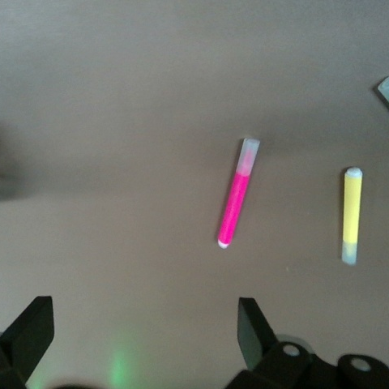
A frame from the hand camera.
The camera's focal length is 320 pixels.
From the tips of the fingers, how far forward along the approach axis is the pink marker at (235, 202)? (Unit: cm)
about 18.1 cm

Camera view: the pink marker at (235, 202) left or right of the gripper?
right

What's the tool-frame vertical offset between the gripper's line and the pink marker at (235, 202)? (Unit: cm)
4.1 cm up

